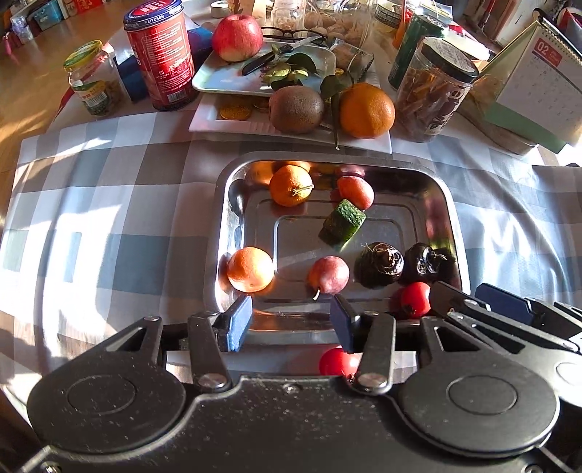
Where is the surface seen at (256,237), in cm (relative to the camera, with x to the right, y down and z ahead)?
(-3.7, 0.0, 27.1)

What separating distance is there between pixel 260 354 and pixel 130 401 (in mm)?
198

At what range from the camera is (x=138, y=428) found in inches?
1.52

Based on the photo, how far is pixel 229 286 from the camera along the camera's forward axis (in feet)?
0.78

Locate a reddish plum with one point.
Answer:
(329,274)

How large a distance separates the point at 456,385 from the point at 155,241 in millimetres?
284

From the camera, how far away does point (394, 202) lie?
295 millimetres

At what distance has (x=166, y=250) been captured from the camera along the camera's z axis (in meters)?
0.26

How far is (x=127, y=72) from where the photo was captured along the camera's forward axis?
0.940ft

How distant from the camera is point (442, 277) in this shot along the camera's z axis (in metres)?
0.26

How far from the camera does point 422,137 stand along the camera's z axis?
1.076 feet

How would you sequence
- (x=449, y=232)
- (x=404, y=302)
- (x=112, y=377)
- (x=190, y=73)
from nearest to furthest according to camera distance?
(x=112, y=377)
(x=404, y=302)
(x=449, y=232)
(x=190, y=73)

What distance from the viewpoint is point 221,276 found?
0.23 meters

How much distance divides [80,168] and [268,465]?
1.355ft

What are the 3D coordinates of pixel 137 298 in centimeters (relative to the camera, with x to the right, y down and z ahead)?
(-15.9, 6.2, 23.9)

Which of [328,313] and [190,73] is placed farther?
[190,73]

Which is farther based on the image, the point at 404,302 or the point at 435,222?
the point at 435,222

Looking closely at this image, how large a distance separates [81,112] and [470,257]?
0.62 meters
